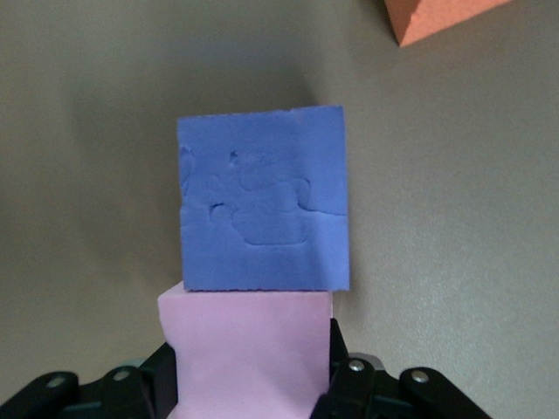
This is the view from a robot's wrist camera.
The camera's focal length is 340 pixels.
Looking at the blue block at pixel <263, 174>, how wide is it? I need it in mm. Around 55 mm across.
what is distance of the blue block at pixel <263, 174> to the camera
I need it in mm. It's about 111 mm away.
